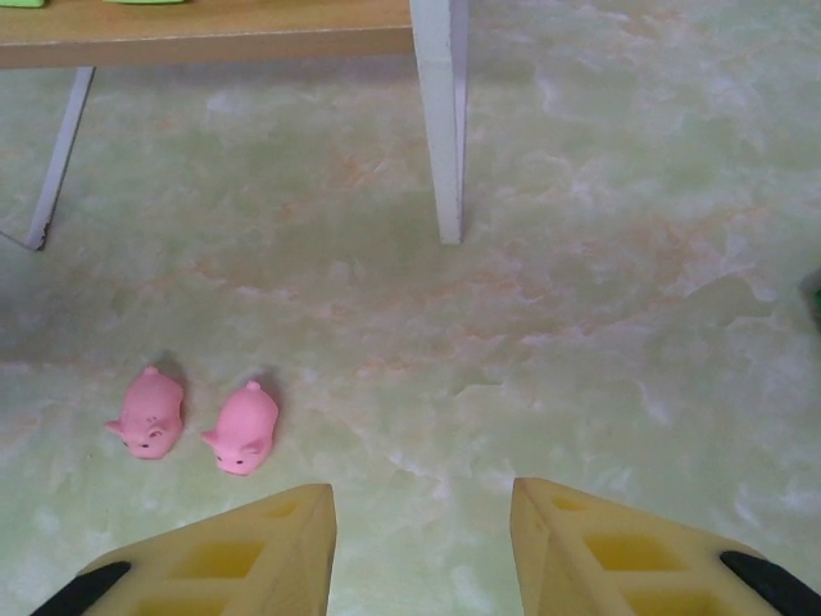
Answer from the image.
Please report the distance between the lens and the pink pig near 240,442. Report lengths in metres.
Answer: 0.260m
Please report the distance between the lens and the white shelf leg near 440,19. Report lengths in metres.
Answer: 0.148m
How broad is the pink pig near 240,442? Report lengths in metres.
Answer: 0.044m
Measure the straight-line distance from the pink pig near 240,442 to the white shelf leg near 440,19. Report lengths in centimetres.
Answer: 21.5cm
